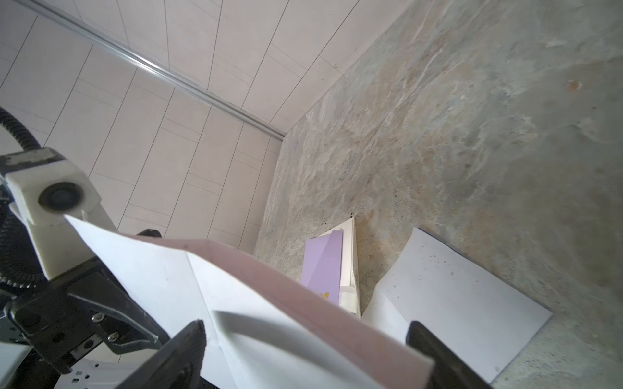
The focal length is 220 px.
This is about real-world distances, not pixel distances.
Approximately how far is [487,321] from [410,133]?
0.766 ft

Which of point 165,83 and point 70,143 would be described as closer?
point 70,143

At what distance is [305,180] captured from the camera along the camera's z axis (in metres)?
0.604

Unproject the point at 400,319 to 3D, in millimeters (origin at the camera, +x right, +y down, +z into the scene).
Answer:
(113, 116, 245)

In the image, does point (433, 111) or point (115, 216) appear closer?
point (433, 111)

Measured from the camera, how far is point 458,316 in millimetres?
200

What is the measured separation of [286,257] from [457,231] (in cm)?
39.9

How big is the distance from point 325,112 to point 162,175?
0.597 m

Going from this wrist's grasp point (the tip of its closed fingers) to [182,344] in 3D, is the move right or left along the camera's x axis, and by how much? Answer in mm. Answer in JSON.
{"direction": "left", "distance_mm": 40}

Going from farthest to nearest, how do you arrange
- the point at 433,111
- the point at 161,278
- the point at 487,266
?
1. the point at 433,111
2. the point at 487,266
3. the point at 161,278

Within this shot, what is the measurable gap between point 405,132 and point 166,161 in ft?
2.562

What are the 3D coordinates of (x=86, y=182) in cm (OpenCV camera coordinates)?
(-14.6, -1.8, 15.0)

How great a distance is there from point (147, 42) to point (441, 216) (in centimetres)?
92.7

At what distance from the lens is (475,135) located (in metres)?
0.237

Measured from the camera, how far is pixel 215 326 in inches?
3.90

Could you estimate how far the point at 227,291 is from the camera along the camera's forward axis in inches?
3.19

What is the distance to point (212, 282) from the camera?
84 millimetres

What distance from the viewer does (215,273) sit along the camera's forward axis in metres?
0.081

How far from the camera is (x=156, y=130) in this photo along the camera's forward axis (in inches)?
30.52

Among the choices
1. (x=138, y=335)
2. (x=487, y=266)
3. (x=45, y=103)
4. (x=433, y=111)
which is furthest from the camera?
(x=45, y=103)

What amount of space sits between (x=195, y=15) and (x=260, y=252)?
650 millimetres

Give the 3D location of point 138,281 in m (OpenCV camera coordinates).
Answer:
(-0.087, 0.036, 0.118)

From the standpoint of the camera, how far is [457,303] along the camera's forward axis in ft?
0.668

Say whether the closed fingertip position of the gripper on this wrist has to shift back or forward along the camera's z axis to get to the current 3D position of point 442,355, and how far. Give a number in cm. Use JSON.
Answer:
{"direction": "back", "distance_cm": 2.4}

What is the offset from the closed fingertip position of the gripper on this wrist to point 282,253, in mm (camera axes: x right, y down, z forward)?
(-46, 60, 484)

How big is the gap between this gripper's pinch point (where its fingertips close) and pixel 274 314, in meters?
0.032
